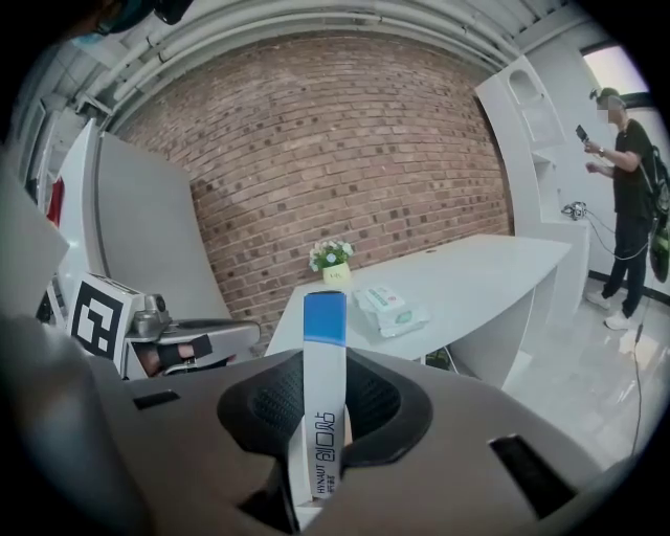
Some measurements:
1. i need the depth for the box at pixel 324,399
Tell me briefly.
Roughly 8.7 centimeters from the viewpoint.
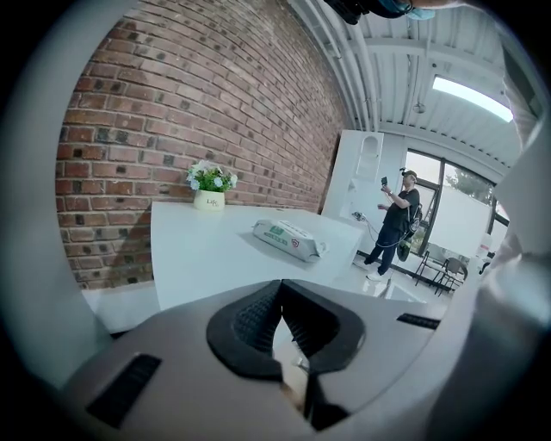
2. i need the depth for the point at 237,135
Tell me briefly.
Roughly 57.4 centimeters from the viewpoint.
